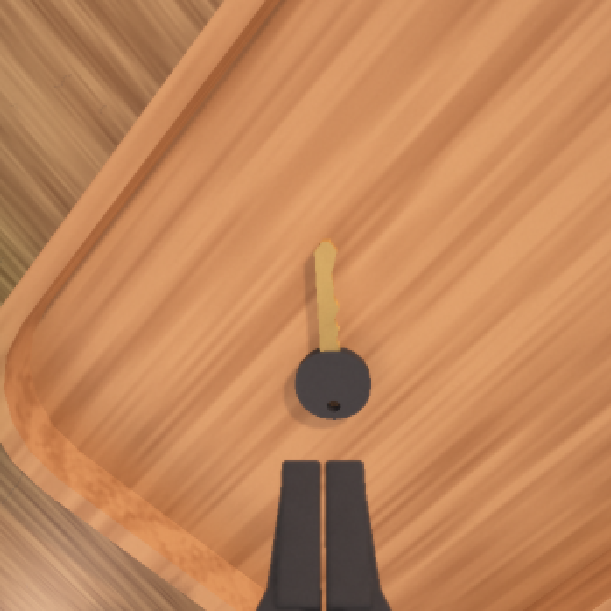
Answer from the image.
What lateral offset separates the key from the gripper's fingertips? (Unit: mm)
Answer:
The lateral offset of the key from the gripper fingertips is 3 mm to the right.
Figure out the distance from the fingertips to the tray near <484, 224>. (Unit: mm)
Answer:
From the end effector fingertips to the tray it is 86 mm.
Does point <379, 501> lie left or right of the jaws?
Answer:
To reach point <379, 501>, the hand has to go right.
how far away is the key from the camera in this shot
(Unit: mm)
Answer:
The key has a depth from the camera of 189 mm.
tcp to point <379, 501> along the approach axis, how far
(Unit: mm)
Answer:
The fingertips would draw level with point <379, 501> after a forward move of 41 mm.
